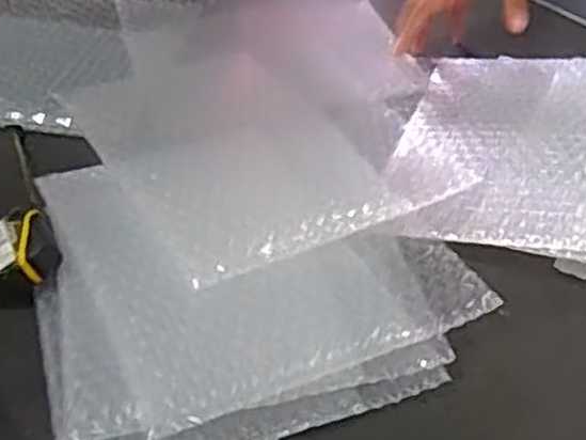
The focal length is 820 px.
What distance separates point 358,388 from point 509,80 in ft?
1.149

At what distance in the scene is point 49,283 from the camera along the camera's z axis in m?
0.557

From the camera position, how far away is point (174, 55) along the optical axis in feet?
2.550

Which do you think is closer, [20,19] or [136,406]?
[136,406]

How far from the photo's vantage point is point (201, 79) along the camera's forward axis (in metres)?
0.726

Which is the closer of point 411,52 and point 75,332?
point 75,332

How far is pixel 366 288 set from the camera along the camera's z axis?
20.83 inches

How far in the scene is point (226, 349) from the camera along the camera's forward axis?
1.586 feet

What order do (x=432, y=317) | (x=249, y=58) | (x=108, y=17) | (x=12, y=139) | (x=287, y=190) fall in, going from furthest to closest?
(x=108, y=17) > (x=249, y=58) > (x=12, y=139) > (x=287, y=190) > (x=432, y=317)

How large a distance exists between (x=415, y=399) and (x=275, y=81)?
0.330 metres

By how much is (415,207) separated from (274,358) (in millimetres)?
167

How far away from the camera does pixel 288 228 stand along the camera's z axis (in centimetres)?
55.5

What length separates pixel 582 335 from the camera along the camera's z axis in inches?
20.92

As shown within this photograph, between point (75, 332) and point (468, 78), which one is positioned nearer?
point (75, 332)

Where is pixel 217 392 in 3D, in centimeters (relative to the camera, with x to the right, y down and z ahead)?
(-4.3, 9.7, 46.6)

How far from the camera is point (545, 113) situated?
2.172 ft

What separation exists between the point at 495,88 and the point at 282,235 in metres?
0.275

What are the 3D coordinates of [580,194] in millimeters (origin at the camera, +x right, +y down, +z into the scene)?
(201, -18, 570)

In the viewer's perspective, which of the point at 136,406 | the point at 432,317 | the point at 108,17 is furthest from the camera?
the point at 108,17

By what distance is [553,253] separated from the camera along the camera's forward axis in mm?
553

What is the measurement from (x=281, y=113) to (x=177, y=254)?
18.6 centimetres

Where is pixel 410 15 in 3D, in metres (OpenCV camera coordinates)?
(0.106, -0.184, 0.738)

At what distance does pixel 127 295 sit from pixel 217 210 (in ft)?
0.286
